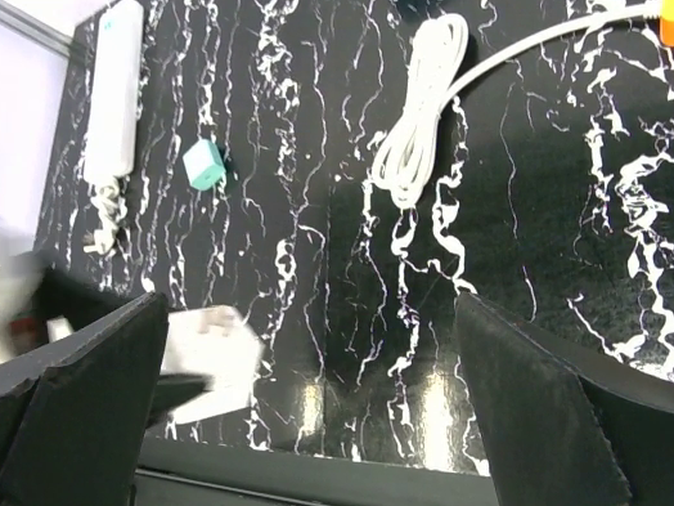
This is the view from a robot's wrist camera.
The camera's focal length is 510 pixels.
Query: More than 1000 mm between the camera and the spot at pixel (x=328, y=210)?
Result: Nope.
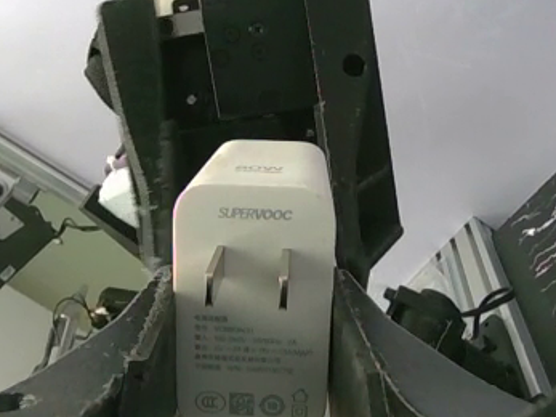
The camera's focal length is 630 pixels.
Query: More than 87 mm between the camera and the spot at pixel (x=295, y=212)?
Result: Yep.
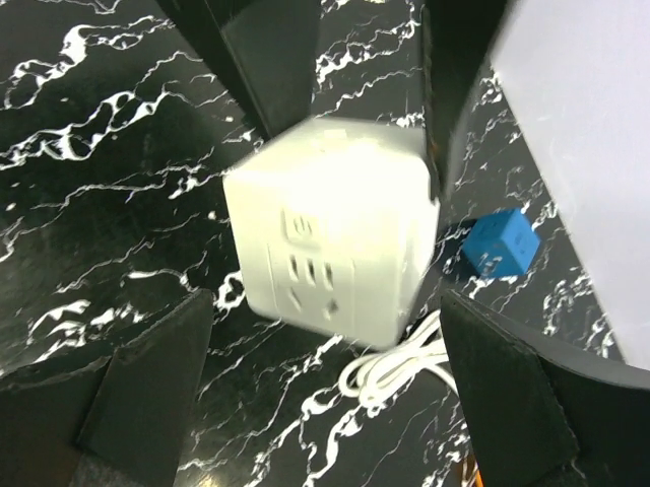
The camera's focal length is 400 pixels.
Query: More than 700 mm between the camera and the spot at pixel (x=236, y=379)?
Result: Nope.
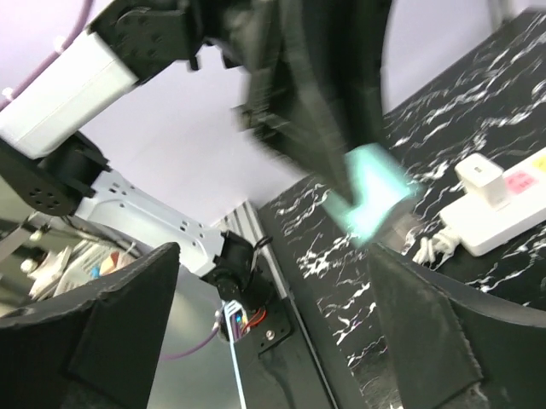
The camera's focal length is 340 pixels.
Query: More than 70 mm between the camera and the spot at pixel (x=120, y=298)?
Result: Yep.
